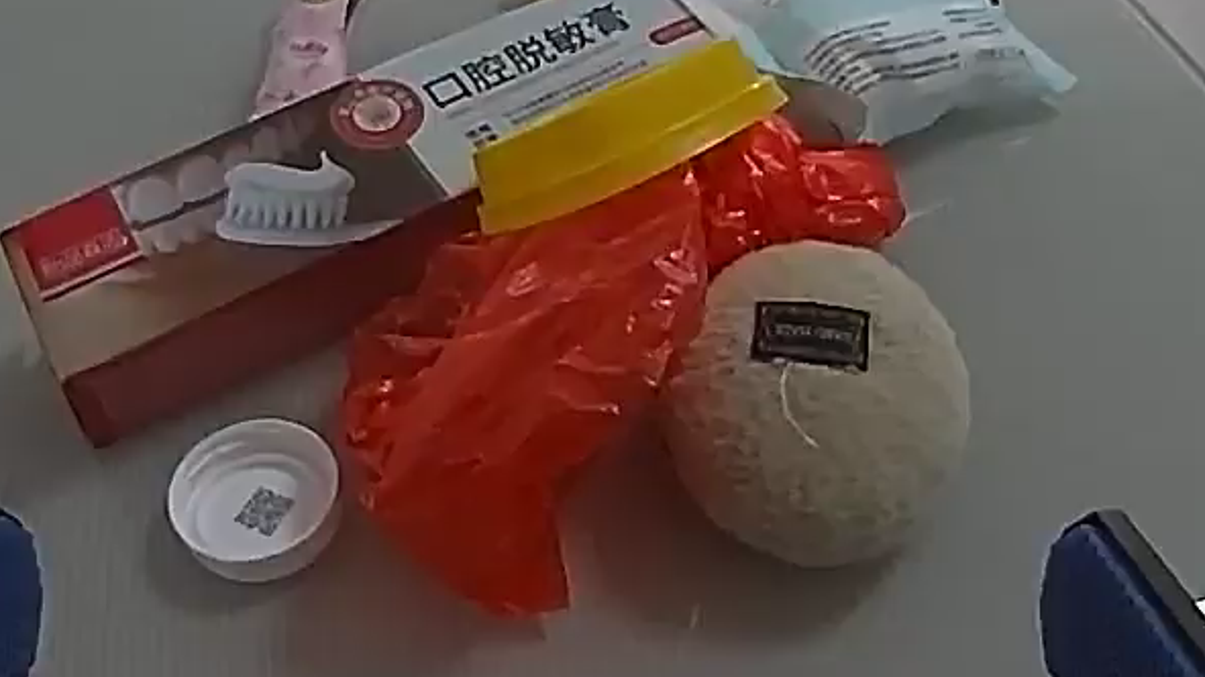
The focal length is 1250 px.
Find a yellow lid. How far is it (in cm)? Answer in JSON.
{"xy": [622, 135], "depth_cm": 26.5}
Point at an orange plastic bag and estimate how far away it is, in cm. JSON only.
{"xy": [545, 372], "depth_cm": 23.1}
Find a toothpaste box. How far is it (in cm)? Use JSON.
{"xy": [339, 186], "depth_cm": 31.8}
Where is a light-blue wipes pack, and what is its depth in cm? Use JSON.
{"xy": [918, 23], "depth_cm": 35.5}
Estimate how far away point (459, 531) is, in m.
0.238
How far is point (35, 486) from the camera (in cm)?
29.5
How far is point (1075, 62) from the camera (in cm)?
40.0
